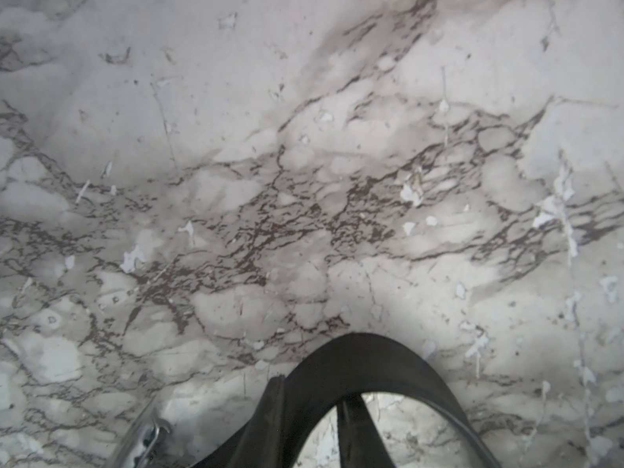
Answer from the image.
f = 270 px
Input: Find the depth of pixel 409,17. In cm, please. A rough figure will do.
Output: About 10 cm
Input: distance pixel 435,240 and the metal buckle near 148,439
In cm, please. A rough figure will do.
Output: About 15 cm
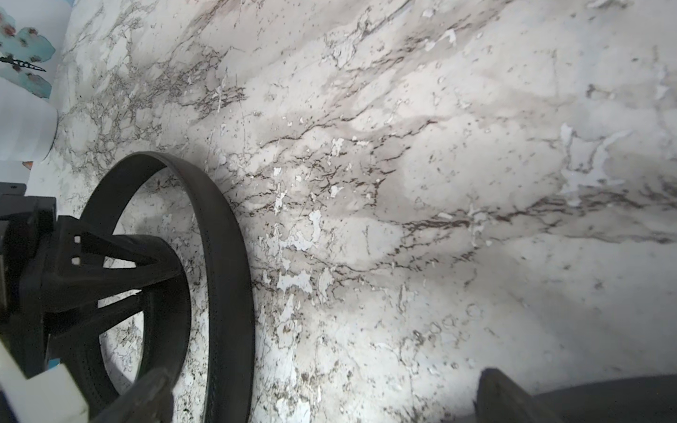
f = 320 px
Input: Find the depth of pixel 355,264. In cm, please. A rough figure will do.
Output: About 17 cm
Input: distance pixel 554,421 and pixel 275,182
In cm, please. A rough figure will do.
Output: About 18 cm
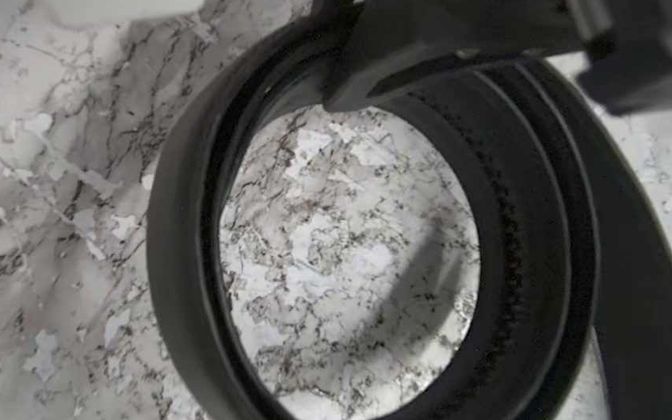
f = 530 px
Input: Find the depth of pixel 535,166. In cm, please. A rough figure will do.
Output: About 18 cm
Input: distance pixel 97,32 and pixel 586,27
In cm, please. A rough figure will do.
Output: About 18 cm
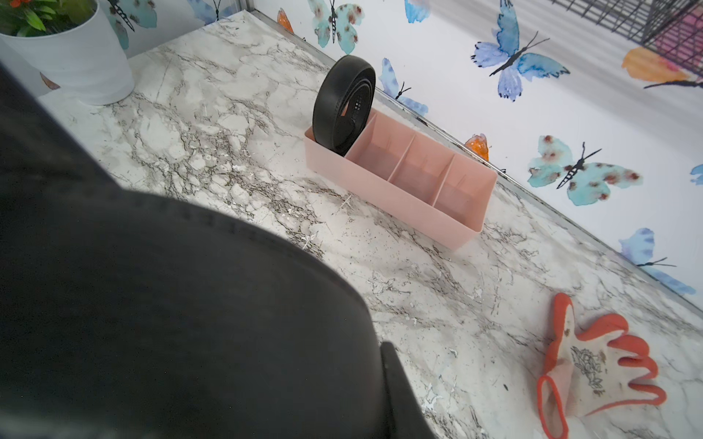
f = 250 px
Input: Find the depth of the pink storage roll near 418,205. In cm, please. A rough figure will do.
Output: About 35 cm
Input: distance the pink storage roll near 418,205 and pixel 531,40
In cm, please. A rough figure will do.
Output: About 28 cm
